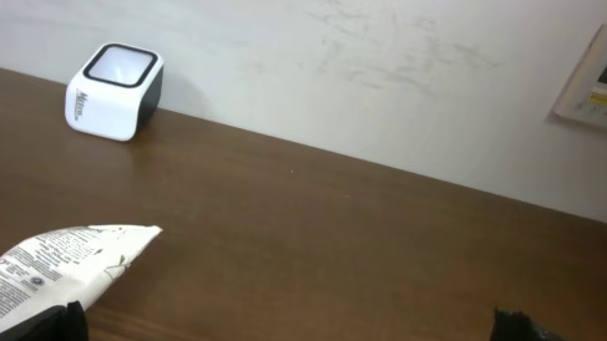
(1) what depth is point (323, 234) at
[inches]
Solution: 17.3
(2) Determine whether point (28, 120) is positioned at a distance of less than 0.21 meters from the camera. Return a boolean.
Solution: false
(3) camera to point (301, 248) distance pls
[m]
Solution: 0.406
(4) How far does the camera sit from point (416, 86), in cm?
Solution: 59.5
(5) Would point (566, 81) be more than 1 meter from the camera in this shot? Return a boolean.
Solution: false
